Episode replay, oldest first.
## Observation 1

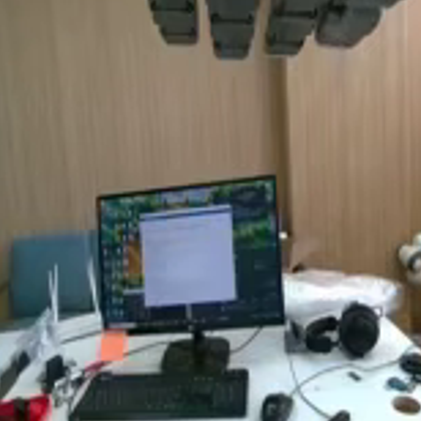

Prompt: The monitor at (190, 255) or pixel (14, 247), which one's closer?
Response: monitor at (190, 255)

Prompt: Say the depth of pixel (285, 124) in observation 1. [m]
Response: 2.71

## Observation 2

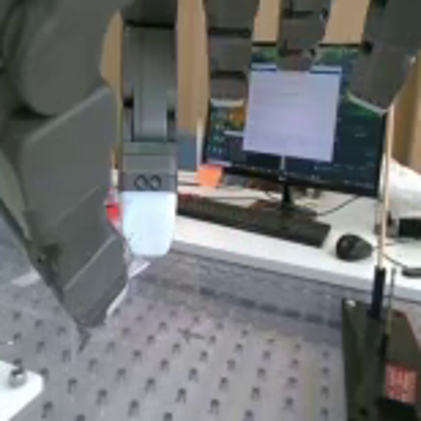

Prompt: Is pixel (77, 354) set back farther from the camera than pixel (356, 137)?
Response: No.

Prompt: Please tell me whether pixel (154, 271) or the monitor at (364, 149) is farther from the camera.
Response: monitor at (364, 149)

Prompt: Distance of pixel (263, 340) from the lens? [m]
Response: 0.35

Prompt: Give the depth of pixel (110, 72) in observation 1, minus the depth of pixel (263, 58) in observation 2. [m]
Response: 1.63

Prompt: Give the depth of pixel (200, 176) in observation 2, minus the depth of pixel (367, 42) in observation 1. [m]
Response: -1.39

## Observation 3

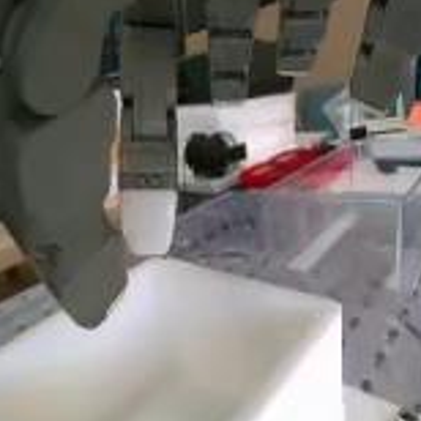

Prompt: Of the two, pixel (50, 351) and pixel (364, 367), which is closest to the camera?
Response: pixel (50, 351)

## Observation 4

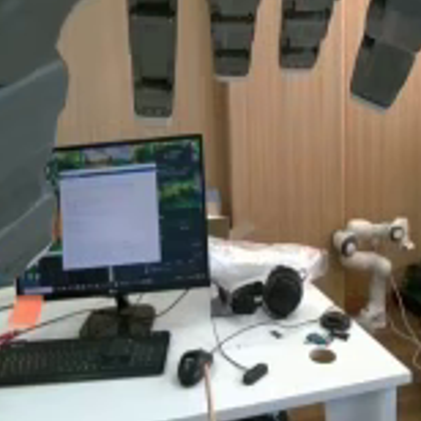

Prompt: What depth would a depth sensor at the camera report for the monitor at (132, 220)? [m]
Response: 1.06

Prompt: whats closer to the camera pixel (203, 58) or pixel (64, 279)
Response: pixel (64, 279)

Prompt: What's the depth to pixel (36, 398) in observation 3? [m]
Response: 0.15

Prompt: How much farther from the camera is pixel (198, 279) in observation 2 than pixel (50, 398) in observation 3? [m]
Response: 0.31

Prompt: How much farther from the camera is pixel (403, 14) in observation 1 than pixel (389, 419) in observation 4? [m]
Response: 1.84

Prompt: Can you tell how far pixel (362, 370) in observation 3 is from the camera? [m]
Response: 0.21

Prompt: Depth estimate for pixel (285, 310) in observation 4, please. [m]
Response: 1.06

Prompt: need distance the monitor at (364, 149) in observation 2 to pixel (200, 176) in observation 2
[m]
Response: 0.50

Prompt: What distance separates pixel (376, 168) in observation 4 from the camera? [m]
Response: 2.94

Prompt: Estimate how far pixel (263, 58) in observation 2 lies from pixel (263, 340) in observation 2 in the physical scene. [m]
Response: 0.95

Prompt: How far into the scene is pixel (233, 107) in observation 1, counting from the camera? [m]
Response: 2.84

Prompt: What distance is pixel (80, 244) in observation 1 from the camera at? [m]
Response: 2.59

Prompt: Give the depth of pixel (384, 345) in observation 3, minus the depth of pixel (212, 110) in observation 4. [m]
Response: -2.63

